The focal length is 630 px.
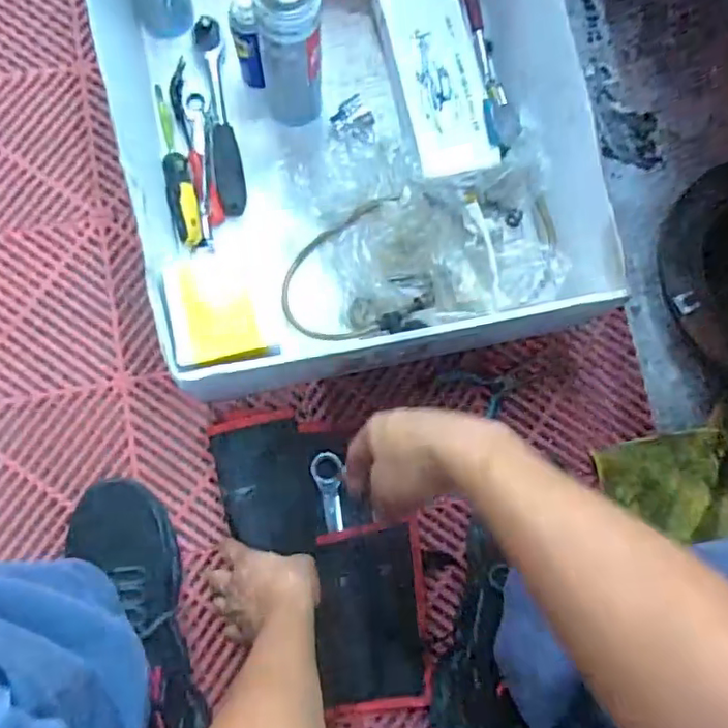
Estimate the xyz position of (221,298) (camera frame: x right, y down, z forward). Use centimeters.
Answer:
(-16.5, -7.6, 71.9)

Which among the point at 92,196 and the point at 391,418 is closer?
the point at 391,418

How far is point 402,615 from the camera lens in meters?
0.665

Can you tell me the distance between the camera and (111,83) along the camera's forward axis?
59.3 cm

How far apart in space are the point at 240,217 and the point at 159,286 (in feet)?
0.645

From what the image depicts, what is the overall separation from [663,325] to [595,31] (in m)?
0.394

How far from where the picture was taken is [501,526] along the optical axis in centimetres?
34.0

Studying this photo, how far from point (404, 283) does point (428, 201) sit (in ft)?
0.315

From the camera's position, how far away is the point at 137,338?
0.704 metres

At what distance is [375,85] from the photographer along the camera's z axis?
2.532 feet

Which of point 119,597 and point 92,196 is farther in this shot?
point 92,196

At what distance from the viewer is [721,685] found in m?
0.226

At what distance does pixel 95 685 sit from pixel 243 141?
581mm

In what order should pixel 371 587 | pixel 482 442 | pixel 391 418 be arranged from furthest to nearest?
pixel 371 587 > pixel 391 418 > pixel 482 442

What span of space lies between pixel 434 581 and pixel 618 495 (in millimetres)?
228

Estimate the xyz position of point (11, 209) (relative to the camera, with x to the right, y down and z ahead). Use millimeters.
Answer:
(-408, -179, 710)

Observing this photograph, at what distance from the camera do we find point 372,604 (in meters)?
0.670

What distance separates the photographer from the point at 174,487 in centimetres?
67.5

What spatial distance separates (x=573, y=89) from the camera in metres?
0.646

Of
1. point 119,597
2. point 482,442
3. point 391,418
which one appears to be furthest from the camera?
point 119,597

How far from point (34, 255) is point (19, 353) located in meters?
0.113

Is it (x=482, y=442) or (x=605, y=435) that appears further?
(x=605, y=435)

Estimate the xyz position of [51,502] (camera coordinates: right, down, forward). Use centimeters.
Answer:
(-33.8, 14.9, 66.5)
